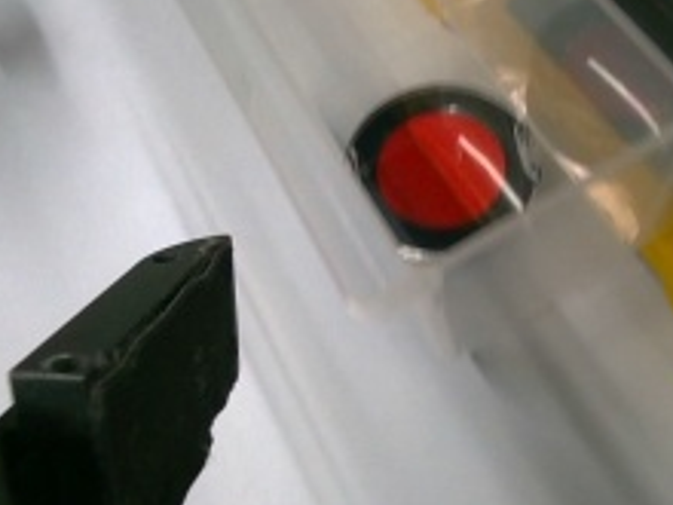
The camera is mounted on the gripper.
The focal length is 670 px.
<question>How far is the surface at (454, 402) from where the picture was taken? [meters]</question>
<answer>0.206</answer>
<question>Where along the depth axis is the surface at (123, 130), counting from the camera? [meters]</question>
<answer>0.269</answer>
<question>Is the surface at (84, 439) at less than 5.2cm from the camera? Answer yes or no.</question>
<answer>no</answer>
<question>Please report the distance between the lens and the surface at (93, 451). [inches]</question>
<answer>2.6</answer>
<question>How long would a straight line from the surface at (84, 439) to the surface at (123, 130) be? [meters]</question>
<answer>0.221</answer>
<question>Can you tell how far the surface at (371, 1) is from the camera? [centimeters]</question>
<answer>27.2</answer>
